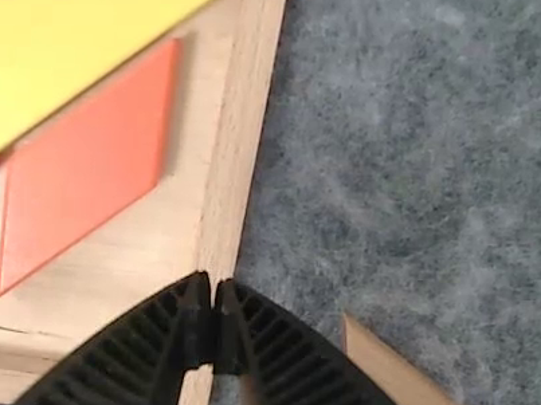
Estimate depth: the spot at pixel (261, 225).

~0.159 meters

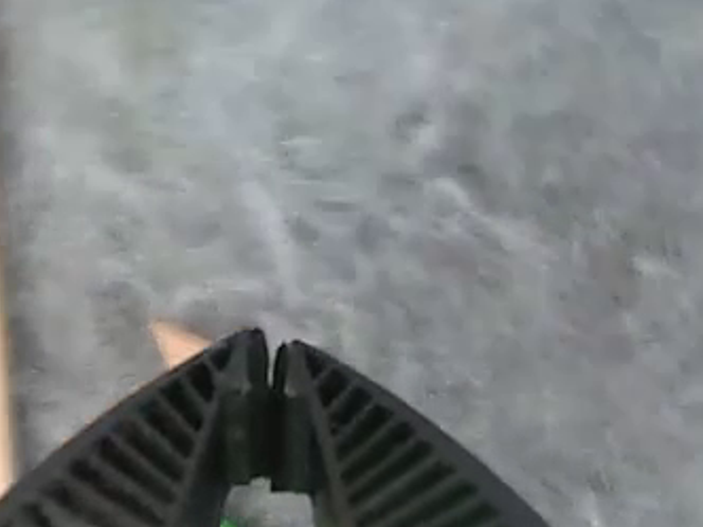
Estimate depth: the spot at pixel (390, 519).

~0.098 meters

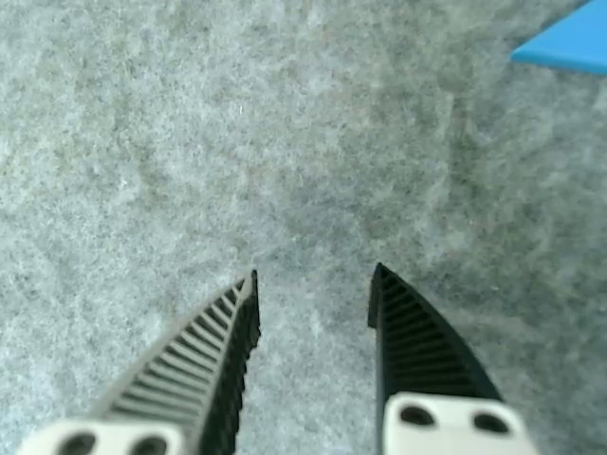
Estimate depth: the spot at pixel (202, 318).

~0.106 meters

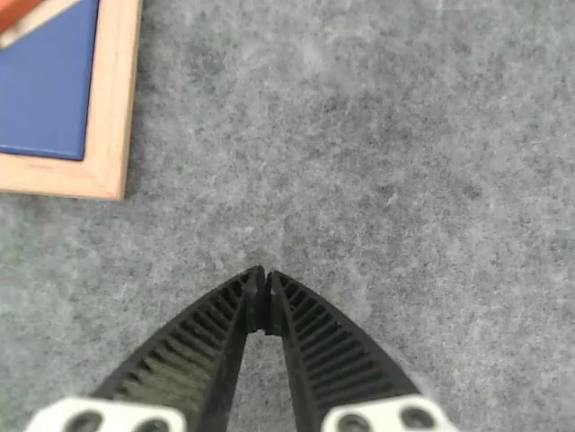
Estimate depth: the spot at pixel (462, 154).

~0.152 meters

